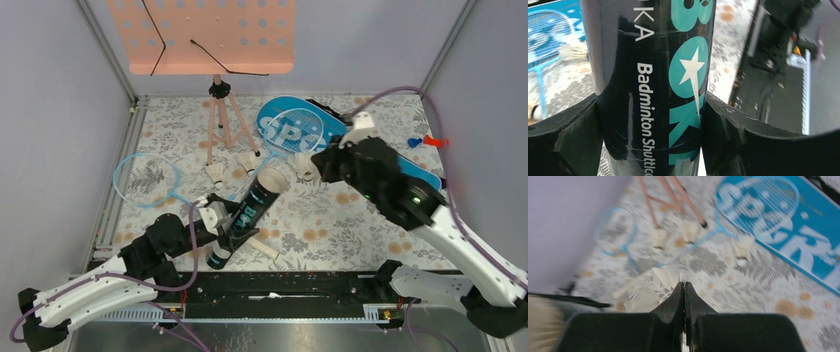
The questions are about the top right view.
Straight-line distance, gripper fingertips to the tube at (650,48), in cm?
8.1cm.

